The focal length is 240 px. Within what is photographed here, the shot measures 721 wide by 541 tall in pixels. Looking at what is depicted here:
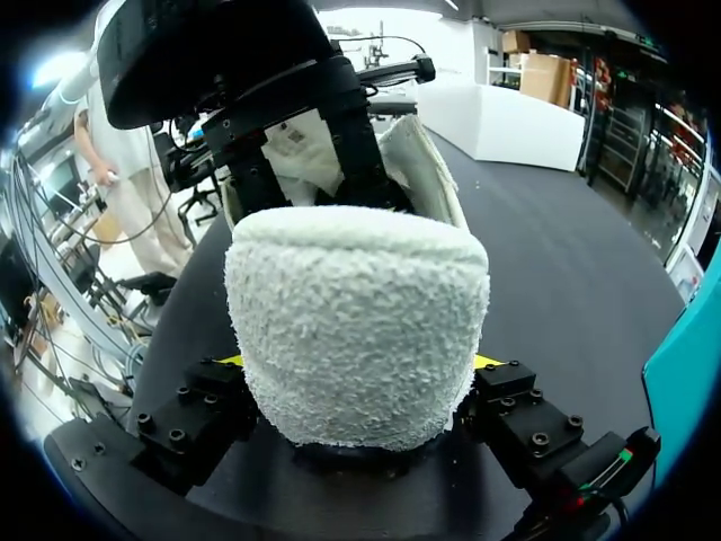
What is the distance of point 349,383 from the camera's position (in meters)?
0.05

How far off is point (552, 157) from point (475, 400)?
1.742 feet

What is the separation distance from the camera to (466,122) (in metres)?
0.35

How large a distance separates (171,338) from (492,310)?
9.55 inches

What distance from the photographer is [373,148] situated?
102mm

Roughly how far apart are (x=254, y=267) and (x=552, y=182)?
0.48 metres

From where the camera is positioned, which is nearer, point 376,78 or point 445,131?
point 376,78

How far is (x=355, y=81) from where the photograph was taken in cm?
8.3

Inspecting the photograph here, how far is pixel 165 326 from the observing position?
0.482ft

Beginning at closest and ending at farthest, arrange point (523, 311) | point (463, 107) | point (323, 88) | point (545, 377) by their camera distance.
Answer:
point (323, 88), point (545, 377), point (523, 311), point (463, 107)

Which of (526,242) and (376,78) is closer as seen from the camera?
(376,78)

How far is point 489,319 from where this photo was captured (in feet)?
0.46

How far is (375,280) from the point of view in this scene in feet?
0.15

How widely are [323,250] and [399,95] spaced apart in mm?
2152

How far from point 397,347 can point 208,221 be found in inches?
88.37

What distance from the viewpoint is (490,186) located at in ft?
0.93

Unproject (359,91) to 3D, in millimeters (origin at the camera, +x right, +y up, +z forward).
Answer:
(-1, 77, 86)

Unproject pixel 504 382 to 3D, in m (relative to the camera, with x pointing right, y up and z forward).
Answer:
(0.047, -0.038, 0.061)

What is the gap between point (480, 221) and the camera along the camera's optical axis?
221 mm

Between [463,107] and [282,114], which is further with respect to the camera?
[463,107]

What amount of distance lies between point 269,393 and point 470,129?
1.518 feet

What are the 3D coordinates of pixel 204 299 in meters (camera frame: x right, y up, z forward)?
(-0.131, -0.029, 0.168)

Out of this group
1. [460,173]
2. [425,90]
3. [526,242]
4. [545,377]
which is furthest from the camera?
[425,90]
